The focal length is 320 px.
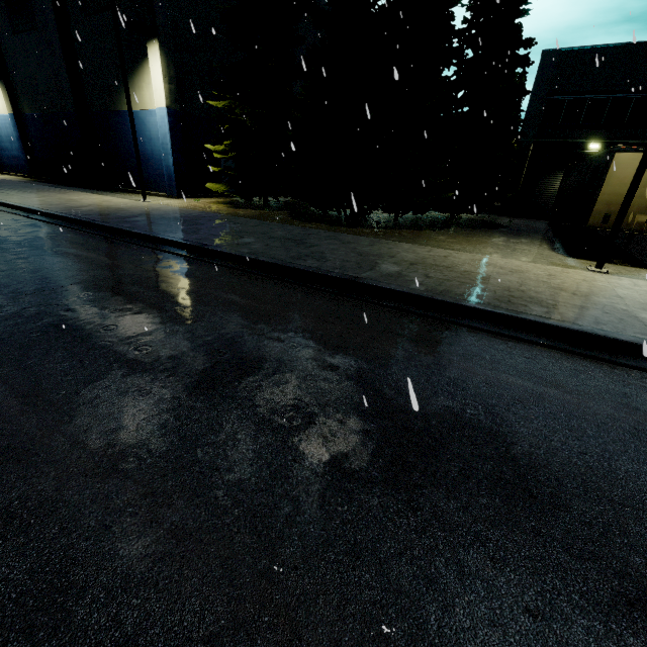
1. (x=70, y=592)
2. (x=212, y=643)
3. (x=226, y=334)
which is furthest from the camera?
(x=226, y=334)

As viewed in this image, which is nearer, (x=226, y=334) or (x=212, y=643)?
(x=212, y=643)

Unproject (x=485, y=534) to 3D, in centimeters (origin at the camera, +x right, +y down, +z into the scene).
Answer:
(125, 162, 249)

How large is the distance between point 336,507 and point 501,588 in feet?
3.98

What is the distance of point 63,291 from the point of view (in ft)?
20.8

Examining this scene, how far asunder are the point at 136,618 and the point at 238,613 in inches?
23.1

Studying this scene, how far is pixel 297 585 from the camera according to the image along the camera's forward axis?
6.91 ft

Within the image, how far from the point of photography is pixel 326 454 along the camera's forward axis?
3096 mm

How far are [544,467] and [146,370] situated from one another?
4586mm

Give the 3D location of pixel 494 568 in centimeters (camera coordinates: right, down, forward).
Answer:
(120, 172, 227)

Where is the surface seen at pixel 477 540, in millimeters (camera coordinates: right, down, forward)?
(1163, 1637, 2441)

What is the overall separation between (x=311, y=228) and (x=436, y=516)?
12015 mm

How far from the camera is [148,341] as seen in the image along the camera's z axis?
4820 millimetres

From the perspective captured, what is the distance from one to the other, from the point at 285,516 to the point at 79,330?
177 inches

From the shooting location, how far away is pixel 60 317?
5.33 metres

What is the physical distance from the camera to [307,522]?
2.49m

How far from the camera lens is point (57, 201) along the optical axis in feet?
52.4

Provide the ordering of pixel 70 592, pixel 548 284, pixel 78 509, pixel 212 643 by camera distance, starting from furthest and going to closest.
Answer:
pixel 548 284 > pixel 78 509 > pixel 70 592 > pixel 212 643

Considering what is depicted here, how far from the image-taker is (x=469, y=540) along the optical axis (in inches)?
96.0

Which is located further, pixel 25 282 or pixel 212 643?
pixel 25 282

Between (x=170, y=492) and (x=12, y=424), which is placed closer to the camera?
(x=170, y=492)

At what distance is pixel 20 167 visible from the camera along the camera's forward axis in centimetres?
3169

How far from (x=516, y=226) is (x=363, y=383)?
1976 cm
